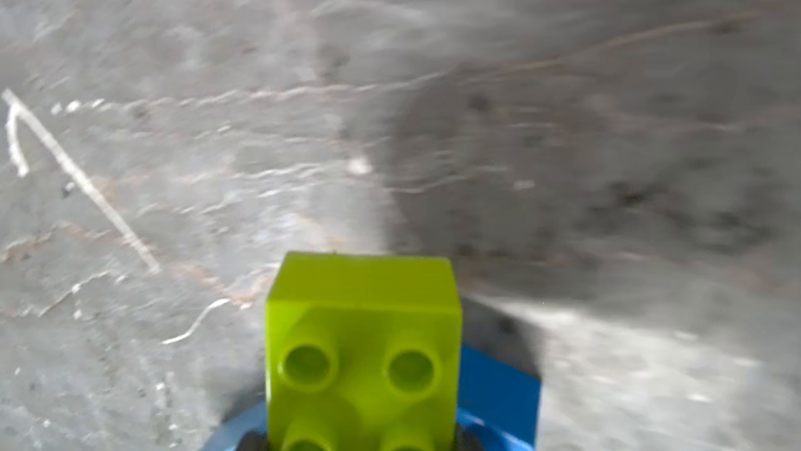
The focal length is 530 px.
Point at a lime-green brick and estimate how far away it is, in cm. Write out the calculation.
Position in the image: (361, 316)
Endpoints: (270, 439), (453, 439)
Span in pixels = 453 - 270 = 183 px
Physical span ~ 3.0 cm
Distance = focal length * physical span / span in pixels = 530 * 3.0 / 183 = 8.7 cm
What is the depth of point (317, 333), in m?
0.081
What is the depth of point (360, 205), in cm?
12.5
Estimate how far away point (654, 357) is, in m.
0.108
